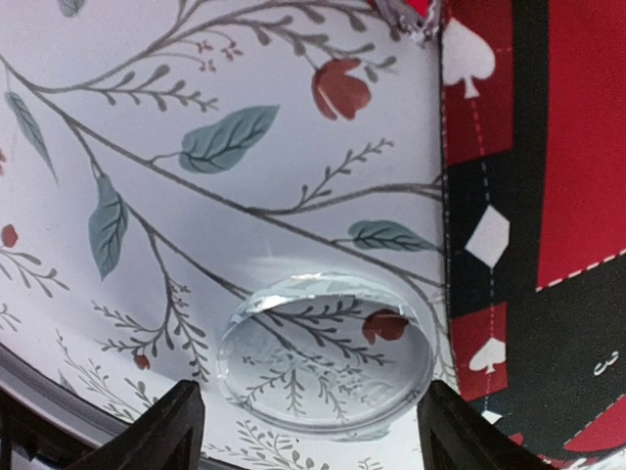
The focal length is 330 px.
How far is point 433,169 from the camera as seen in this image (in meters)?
0.067

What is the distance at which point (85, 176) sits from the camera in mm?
70

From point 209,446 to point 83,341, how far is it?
0.224ft

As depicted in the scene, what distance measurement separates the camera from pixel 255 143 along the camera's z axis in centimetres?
6.6

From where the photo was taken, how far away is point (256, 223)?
0.242ft

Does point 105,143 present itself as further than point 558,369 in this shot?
No

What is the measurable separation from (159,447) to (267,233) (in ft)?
0.196

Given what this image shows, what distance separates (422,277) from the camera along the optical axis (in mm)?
79

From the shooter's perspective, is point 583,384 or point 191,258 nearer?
point 191,258

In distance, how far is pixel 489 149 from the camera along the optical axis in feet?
0.208

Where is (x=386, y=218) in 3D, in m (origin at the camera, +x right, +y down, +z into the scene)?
(0.017, -0.003, 0.072)

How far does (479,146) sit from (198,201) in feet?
0.206

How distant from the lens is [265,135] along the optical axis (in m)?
0.066

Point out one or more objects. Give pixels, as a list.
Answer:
- clear round disc (323, 357)

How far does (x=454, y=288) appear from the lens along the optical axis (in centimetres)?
7.8

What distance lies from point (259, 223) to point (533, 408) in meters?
0.131

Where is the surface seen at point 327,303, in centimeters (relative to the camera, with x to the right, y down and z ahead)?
(0.4, 1.8, 8.0)

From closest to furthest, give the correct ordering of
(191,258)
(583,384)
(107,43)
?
1. (107,43)
2. (191,258)
3. (583,384)
